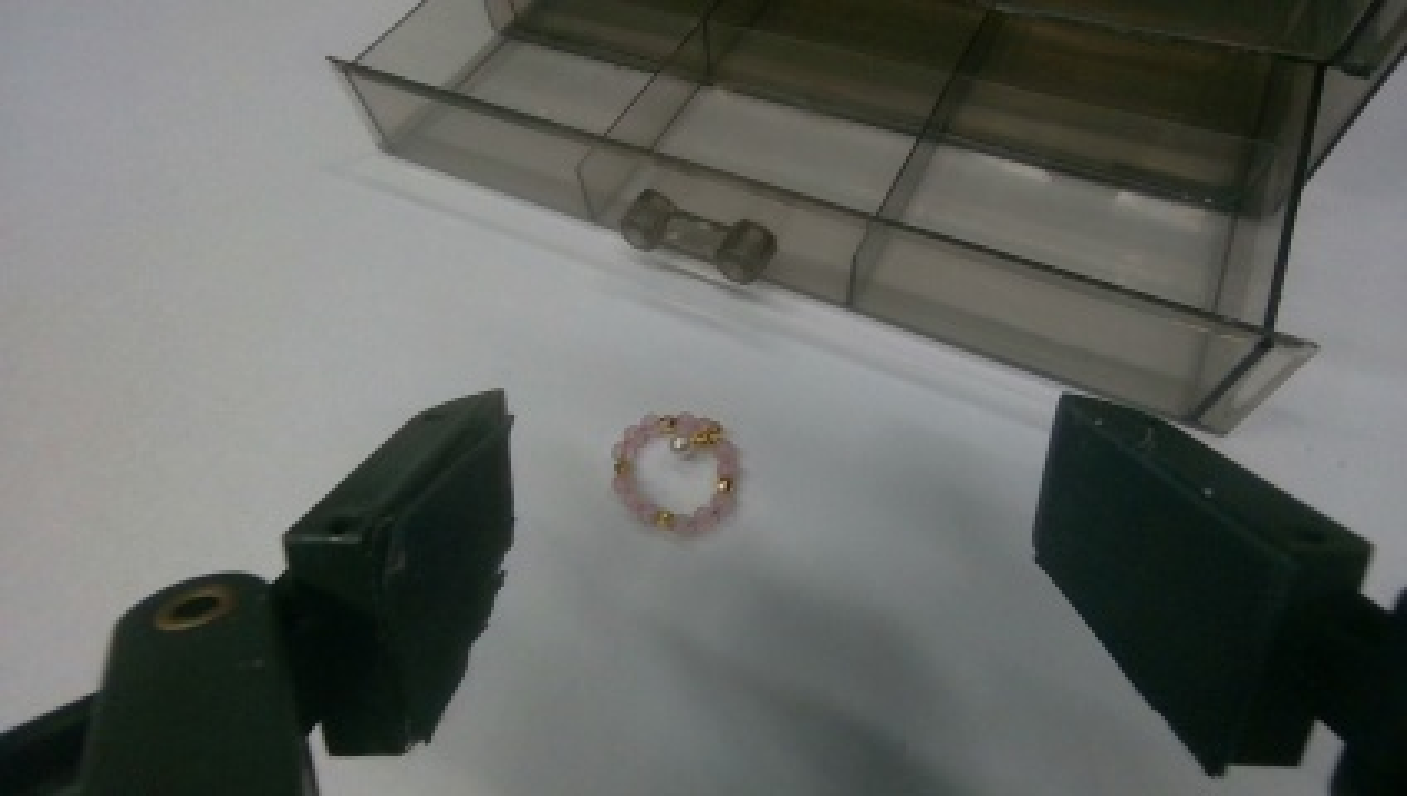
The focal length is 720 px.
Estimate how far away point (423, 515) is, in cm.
6.9
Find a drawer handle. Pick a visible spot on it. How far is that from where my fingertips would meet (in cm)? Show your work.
Where the fingertips would meet: at (759, 439), depth ≈ 11.2 cm
Drawer handle: at (735, 247), depth ≈ 15.8 cm
Forward = object depth - fingertip depth = 15.8 - 11.2 = 4.6 cm
Right of the fingertips ≈ -0.2 cm
Down from the fingertips ≈ -3.9 cm
Distance = sqrt(forward^2 + right^2 + down^2) = sqrt(4.6^2 + (-0.2)^2 + (-3.9)^2) = 6.0 cm
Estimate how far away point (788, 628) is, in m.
0.129
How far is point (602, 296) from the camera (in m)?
0.176
